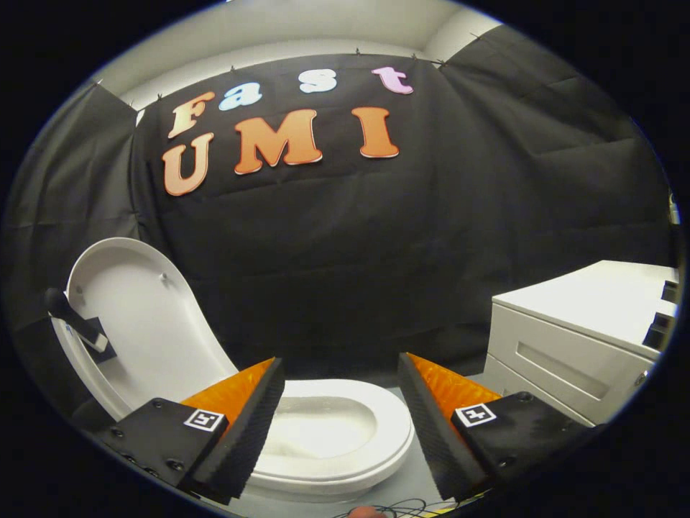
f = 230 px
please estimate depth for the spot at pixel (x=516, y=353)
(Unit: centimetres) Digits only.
30.5
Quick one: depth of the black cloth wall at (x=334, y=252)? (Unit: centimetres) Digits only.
104.5
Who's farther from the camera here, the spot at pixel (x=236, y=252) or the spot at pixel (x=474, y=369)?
spot at pixel (x=474, y=369)
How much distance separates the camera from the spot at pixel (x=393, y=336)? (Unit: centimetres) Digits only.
113.2
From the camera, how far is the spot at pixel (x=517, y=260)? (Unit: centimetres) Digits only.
102.7
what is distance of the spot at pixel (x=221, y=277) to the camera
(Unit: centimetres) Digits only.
105.2
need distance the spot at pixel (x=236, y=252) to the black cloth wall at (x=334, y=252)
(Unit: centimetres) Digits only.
47.7
